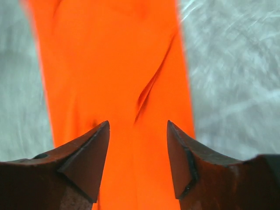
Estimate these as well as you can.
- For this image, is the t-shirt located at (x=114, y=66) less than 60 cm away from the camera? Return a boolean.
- true
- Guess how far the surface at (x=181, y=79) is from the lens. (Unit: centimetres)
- Close to 24.4 cm.
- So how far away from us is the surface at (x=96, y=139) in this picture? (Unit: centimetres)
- Somewhere near 10.9 cm.
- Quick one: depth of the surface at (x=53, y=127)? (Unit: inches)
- The camera is 11.8 in from the surface at (x=53, y=127).
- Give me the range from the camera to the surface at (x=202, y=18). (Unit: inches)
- Depth: 9.3 in.
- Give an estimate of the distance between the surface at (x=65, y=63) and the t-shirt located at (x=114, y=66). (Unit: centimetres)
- Looks like 8.3 cm.
